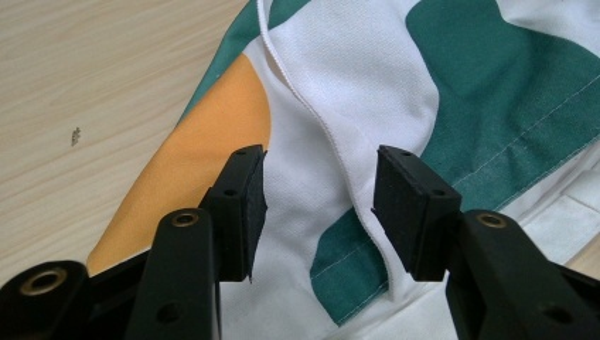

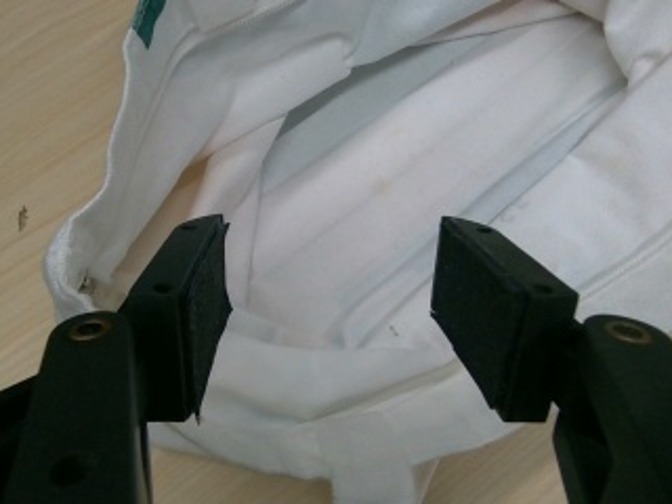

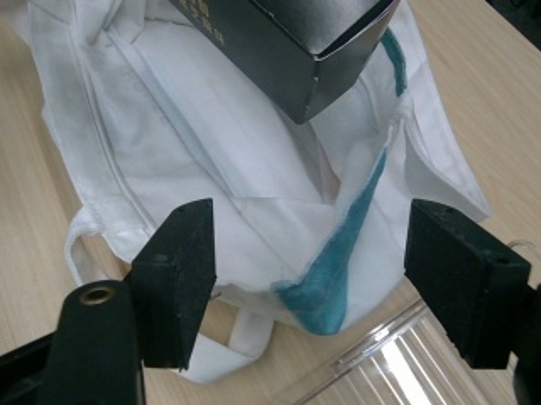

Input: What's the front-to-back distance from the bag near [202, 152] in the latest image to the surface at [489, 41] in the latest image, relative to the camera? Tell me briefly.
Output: Depth difference is 4.4 inches.
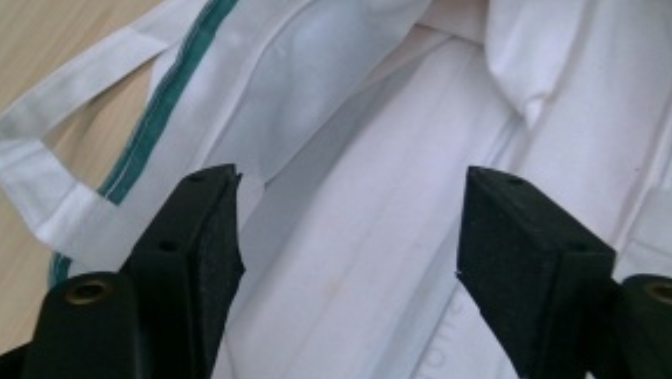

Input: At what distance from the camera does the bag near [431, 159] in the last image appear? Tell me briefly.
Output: 10.2 inches from the camera.
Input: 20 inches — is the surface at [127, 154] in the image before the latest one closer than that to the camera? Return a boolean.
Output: True
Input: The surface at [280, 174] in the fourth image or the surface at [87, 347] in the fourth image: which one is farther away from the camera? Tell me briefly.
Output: The surface at [280, 174] in the fourth image, by depth.
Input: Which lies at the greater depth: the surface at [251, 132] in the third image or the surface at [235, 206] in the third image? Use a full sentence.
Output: The farther one is the surface at [251, 132] in the third image.
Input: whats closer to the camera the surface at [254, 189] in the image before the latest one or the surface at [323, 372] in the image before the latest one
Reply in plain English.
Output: The surface at [323, 372] in the image before the latest one.
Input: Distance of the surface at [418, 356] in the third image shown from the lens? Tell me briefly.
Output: Its depth is about 9.1 inches.
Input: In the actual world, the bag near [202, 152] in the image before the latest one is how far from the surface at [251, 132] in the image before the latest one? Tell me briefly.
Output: Close to 1.8 inches.
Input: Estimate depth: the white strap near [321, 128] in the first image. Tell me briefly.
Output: Looks like 5.8 inches.
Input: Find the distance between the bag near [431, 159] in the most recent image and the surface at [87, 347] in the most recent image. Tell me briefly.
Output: It's about 8.5 inches.
